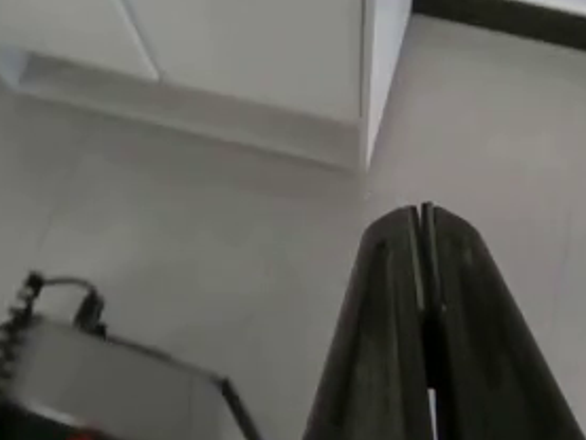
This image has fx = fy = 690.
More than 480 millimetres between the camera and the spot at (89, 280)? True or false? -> True
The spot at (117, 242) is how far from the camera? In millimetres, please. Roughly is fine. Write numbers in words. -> One thousand sixty-three millimetres
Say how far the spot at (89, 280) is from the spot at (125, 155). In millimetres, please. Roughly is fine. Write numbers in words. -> Two hundred four millimetres
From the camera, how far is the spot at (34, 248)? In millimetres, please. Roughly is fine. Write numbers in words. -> One thousand seventy millimetres
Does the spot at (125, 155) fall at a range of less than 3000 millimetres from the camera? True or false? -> True
